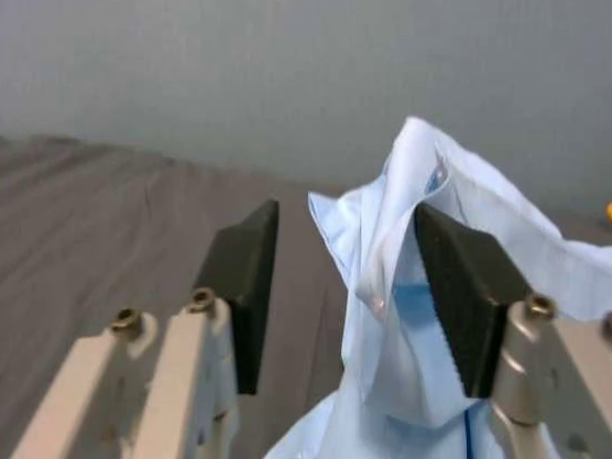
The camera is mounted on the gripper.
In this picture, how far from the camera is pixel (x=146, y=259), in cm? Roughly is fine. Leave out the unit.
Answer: 35
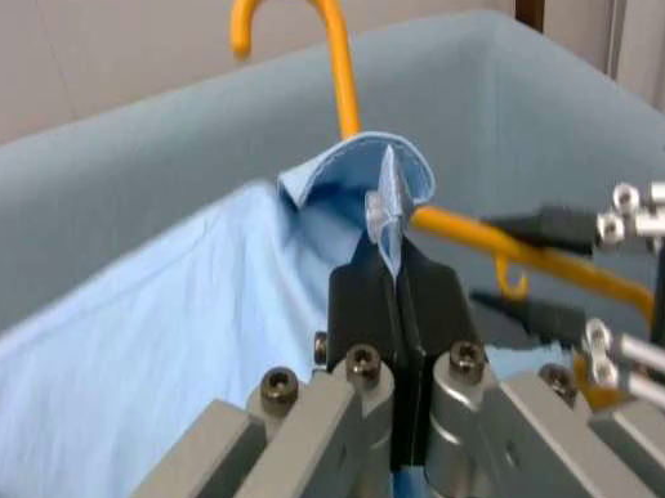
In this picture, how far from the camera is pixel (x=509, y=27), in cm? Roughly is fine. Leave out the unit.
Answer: 66
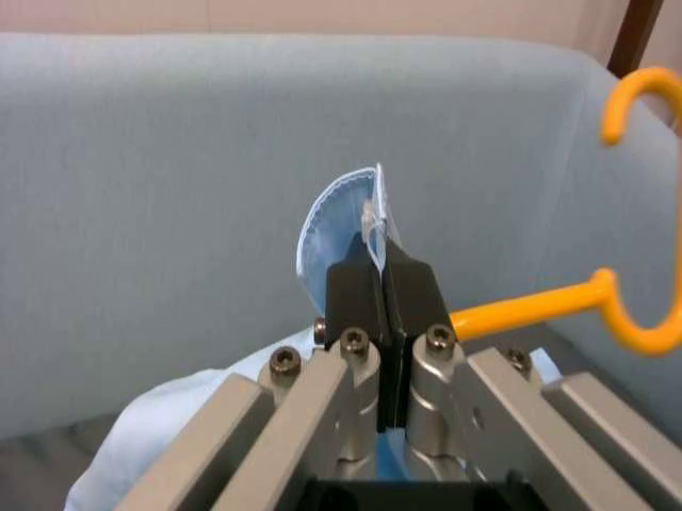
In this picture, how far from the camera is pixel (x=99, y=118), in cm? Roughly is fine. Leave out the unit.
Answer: 38
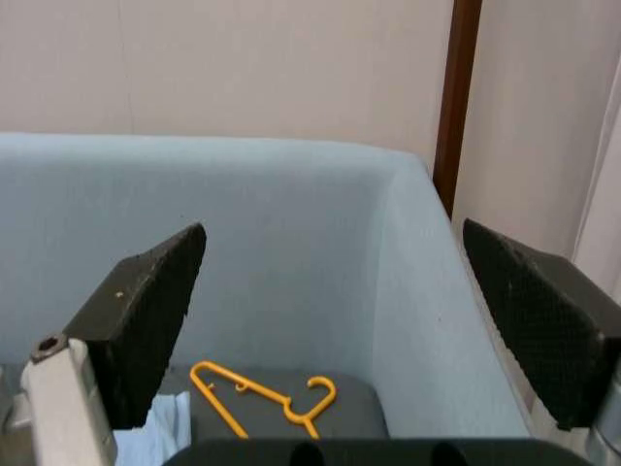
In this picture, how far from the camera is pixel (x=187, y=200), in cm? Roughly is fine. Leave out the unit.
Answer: 30
